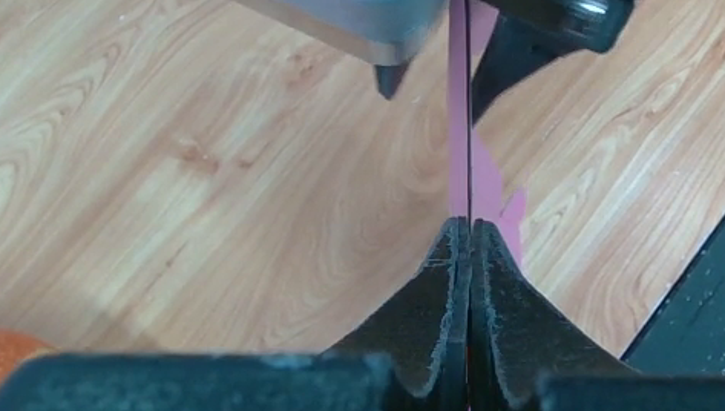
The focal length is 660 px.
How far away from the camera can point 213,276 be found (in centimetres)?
43.5

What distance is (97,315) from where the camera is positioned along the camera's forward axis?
444mm

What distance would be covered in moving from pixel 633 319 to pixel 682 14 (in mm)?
204

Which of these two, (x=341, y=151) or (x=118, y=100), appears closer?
(x=341, y=151)

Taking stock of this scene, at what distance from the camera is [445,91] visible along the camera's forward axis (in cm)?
42.7

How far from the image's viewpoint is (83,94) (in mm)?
472

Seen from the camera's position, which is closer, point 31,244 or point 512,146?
point 512,146

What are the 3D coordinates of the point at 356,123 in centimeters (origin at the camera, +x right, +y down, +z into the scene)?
(-0.3, -5.3, 43.5)

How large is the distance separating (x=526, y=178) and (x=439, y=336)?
1.108 feet

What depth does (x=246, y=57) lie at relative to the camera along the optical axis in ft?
1.50

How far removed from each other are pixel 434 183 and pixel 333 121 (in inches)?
3.07

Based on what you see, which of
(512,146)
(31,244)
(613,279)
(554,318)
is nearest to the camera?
(554,318)

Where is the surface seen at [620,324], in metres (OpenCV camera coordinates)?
(0.154, 0.072, 0.384)

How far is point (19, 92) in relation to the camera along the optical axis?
1.577 feet

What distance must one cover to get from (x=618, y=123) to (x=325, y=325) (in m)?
0.22

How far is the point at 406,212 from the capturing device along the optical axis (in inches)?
16.50

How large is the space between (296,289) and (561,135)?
191 millimetres

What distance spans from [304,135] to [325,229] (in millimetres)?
63

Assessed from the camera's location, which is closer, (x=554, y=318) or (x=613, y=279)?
(x=554, y=318)

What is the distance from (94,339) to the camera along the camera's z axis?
1.449 ft

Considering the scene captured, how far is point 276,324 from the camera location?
0.42m

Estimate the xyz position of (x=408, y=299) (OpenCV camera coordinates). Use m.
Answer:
(0.007, 0.014, 0.100)

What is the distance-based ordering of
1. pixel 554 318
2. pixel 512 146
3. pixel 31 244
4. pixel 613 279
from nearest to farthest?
1. pixel 554 318
2. pixel 613 279
3. pixel 512 146
4. pixel 31 244
